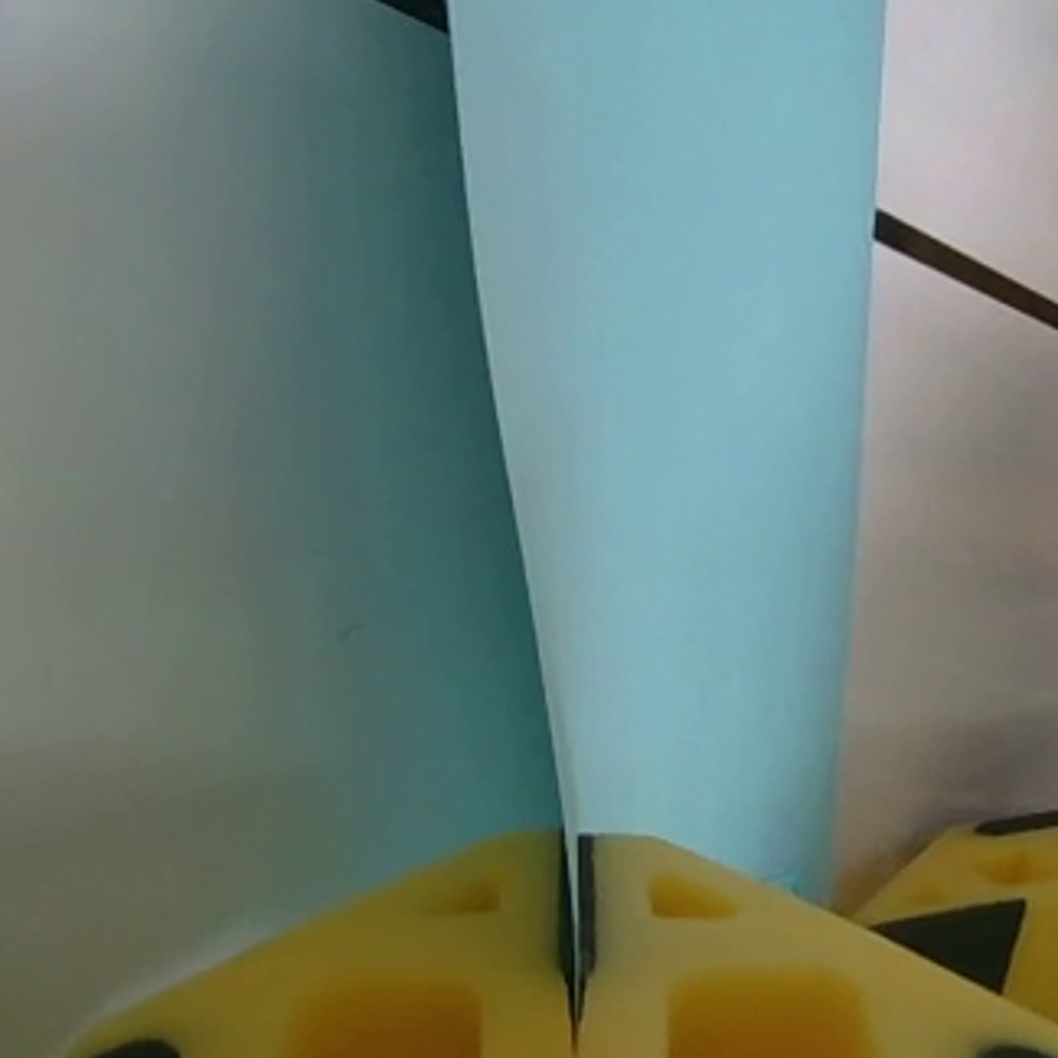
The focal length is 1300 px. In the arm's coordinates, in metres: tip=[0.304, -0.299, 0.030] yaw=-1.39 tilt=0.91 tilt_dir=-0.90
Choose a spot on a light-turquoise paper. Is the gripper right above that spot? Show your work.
Light-turquoise paper: at (664, 11)
Spot straight below the gripper: (385, 824)
Error right in the image ≈ 0.033 m
Error up in the image ≈ 0.071 m
Image right, in the arm's axes = (cos(yaw), sin(yaw)) = (cos(-1.39), sin(-1.39)) = (0.180, -0.984)
Image up, in the arm's axes = (-sin(yaw), cos(yaw)) = (0.984, 0.180)
Move = error right × image right + error up × image up = 0.033 × (0.180, -0.984) + 0.071 × (0.984, 0.180) = (0.076, -0.020) m
Goal = tip + move = (0.304, -0.299) + (0.076, -0.020) = (0.380, -0.319) m
Distance to move = √(0.076² + (-0.020)²) = 0.079 m
Lined up (within 0.02 m)? 0.079 ≥ 0.02, so no
